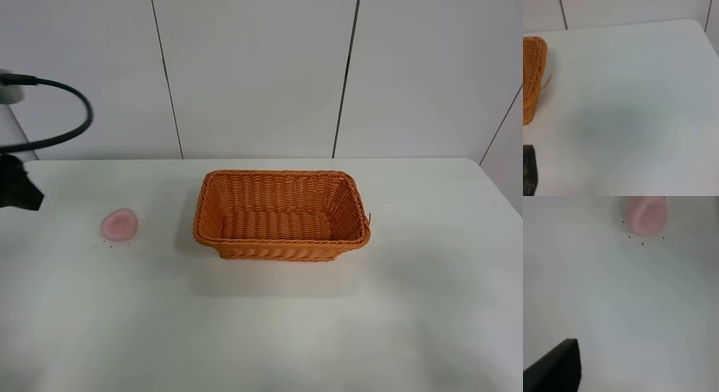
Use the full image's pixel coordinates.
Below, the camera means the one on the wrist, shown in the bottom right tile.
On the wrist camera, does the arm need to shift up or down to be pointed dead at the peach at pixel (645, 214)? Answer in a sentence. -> In image space, the end effector points at the peach at pixel (645, 214) after moving up.
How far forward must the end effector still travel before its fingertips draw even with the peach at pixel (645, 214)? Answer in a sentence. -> Depth-wise, along the approach, the peach at pixel (645, 214) lies in front of the fingers by 26.4 cm.
